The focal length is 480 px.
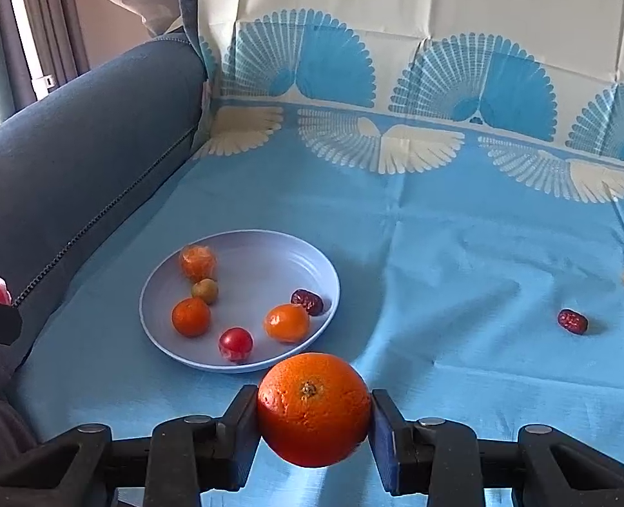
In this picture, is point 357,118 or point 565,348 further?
point 357,118

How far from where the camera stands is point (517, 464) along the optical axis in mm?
82

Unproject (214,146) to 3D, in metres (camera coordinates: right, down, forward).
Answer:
(-0.160, -0.177, 0.774)

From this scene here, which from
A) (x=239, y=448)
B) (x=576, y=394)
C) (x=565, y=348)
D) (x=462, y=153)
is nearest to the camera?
(x=239, y=448)

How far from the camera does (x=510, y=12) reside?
643 millimetres

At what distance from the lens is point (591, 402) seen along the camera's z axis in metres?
0.365

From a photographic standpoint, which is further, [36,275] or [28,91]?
[28,91]

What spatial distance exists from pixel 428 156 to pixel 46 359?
0.581m

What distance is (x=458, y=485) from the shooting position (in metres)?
0.070

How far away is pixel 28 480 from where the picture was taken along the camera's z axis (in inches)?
2.77

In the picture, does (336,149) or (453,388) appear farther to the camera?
(336,149)

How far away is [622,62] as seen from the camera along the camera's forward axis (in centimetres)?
61.9

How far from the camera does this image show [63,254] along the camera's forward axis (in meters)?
0.500

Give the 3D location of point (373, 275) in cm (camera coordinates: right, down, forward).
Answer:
(6.6, 2.3, 51.8)

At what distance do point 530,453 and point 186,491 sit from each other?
0.205ft

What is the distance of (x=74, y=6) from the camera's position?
99.9cm

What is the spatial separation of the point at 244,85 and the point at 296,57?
102 millimetres

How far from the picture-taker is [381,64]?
0.736m

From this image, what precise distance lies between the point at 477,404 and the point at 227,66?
0.664 metres

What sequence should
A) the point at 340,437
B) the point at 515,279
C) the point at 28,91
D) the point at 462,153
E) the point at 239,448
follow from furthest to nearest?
the point at 28,91 > the point at 462,153 > the point at 515,279 > the point at 340,437 > the point at 239,448

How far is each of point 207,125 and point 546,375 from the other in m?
0.656

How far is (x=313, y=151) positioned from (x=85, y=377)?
1.562ft

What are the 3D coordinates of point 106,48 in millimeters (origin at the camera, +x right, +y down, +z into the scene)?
(-520, -529, 1076)
